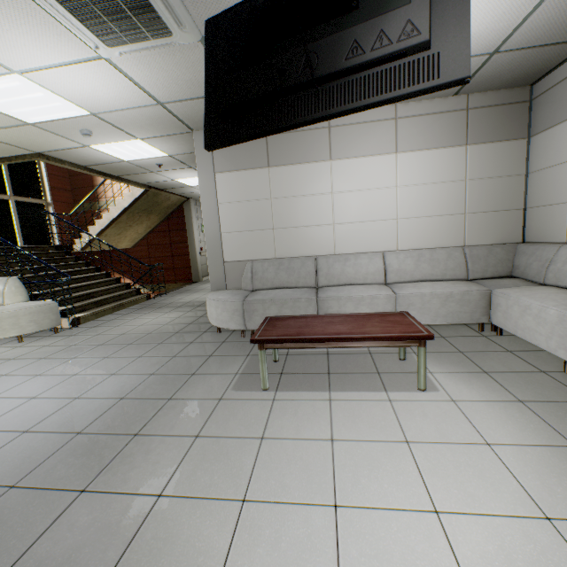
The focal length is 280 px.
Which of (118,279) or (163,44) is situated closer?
(163,44)

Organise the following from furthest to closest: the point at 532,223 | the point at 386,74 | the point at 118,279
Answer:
1. the point at 118,279
2. the point at 532,223
3. the point at 386,74

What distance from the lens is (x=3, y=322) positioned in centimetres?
468

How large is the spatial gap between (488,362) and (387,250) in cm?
220

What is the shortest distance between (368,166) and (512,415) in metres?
3.69

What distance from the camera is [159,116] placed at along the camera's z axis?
13.4 feet

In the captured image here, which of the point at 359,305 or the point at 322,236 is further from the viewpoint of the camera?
the point at 322,236

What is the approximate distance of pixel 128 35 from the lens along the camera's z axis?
2.44 metres

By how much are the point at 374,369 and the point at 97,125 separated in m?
5.10

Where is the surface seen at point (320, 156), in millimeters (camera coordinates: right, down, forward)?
(586, -2025, 4516)

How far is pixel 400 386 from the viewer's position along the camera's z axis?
2607 millimetres

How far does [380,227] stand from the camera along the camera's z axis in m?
4.57

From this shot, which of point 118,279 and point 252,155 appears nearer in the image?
point 252,155

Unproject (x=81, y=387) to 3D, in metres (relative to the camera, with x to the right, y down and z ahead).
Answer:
(-2.17, 1.12, 3.05)

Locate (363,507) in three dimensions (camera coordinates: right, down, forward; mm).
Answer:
(419, 1168, 1480)

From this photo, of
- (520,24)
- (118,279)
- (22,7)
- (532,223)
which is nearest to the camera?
(22,7)

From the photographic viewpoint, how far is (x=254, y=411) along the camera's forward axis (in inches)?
94.0

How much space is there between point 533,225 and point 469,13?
13.3 ft

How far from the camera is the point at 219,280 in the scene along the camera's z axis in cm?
504

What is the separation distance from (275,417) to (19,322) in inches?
200

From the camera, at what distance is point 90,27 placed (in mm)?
2320

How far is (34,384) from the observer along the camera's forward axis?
10.5 feet

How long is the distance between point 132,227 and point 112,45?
8.36m
